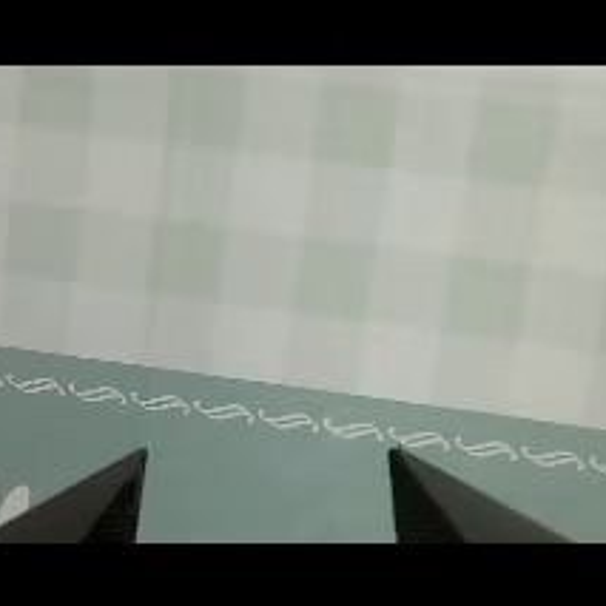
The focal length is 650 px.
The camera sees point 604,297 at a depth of 14 inches.
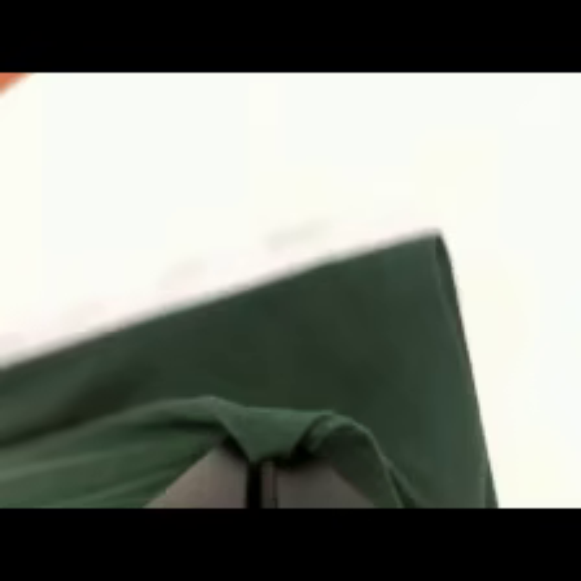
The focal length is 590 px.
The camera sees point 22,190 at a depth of 16 inches.
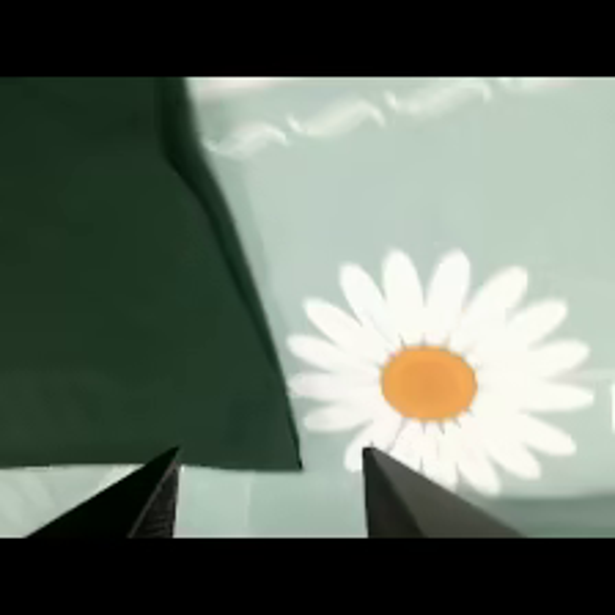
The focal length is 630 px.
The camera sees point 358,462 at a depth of 12 inches.
